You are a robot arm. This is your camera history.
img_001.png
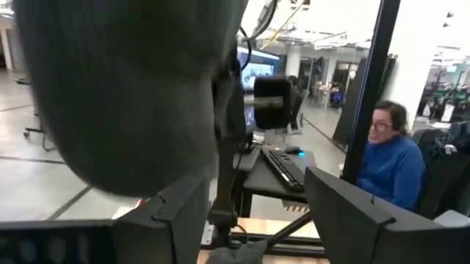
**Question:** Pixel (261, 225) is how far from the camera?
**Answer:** Close to 87.8 cm.

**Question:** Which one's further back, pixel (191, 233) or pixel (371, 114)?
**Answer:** Pixel (371, 114).

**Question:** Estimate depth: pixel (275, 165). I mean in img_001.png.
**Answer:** Looks like 119.7 cm.

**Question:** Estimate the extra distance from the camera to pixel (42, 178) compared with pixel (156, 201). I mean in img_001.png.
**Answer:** Just about 255.0 cm.

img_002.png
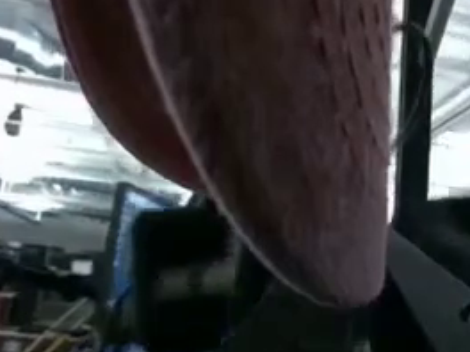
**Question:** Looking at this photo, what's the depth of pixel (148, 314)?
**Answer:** Around 22.4 cm.

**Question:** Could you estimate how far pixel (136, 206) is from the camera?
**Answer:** It's roughly 100.1 cm from the lens.

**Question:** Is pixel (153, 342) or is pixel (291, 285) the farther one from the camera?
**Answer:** I think pixel (153, 342).

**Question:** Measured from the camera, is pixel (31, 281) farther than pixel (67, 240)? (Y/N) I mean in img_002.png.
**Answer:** N

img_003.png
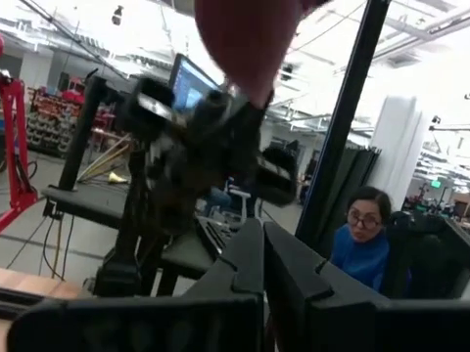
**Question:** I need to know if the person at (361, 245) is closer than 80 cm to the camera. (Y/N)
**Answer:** N

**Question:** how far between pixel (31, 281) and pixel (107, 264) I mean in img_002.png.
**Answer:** They're about 25.6 cm apart.

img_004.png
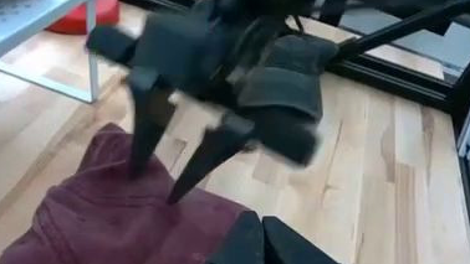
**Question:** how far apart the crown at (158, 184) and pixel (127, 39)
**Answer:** Roughly 12.4 cm.

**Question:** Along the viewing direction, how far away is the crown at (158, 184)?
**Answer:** Close to 34.7 cm.

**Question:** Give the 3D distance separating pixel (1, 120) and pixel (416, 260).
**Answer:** Roughly 49.3 cm in a straight line.

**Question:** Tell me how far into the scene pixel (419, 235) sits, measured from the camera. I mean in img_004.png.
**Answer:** I'd estimate 46.2 cm.

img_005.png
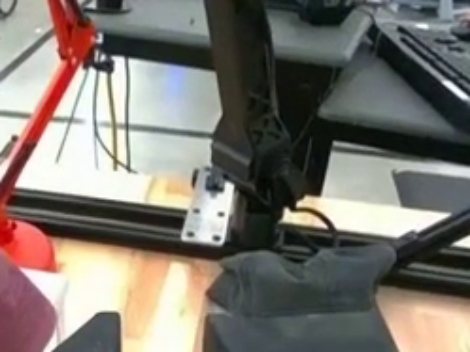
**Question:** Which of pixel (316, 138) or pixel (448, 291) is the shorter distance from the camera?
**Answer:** Pixel (448, 291).

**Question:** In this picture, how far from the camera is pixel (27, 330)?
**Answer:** Somewhere near 32.6 cm.

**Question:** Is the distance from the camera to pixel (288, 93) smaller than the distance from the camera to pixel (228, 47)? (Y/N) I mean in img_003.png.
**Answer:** N

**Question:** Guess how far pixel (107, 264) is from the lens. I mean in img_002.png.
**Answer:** Roughly 96.5 cm from the viewpoint.

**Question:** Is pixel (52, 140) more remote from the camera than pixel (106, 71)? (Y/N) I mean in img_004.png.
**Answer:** N

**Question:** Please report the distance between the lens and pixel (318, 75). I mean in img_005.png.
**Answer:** Close to 97.7 cm.

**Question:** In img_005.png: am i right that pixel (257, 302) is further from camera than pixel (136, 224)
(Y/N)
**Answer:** N

